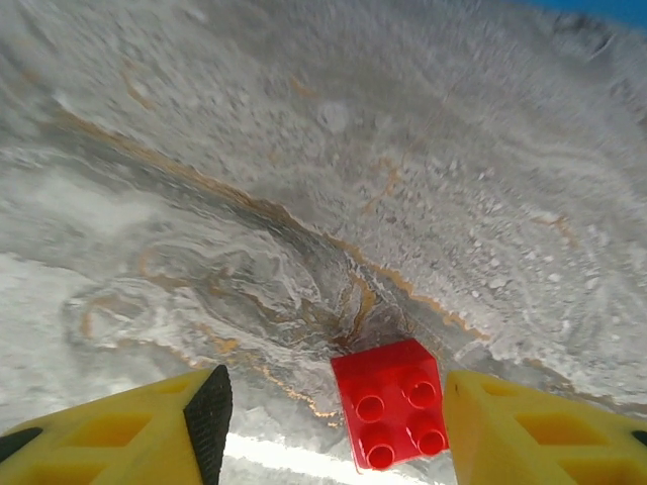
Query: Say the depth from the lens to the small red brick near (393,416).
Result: 12.3 centimetres.
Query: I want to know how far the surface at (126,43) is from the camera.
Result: 12.2 centimetres.
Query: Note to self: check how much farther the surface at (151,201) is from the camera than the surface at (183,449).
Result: 5.8 centimetres.
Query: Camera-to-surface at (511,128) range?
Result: 13.9 centimetres.
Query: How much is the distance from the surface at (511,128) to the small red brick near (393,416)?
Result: 10.6 centimetres.
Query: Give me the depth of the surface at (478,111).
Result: 13.7 centimetres.
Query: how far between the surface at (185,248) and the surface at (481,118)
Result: 11.0 centimetres.
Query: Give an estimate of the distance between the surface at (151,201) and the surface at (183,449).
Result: 8.2 centimetres.
